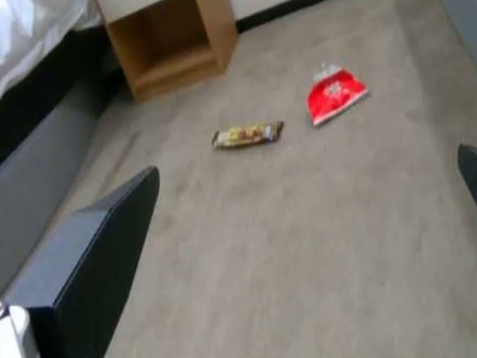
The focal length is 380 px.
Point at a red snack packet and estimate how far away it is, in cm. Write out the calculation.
Pixel: (337, 89)
Edge pixels: (308, 107), (354, 76)
Size in the image = √((354 − 308)² + (107 − 76)²) = 55 px
True size ≈ 14.3 cm
Depth = focal length × true size / size in the image = 380 × 14.3 / 55 = 98.8 cm
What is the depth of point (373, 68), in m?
1.079
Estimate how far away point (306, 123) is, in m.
1.005
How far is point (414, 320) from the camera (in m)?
0.537
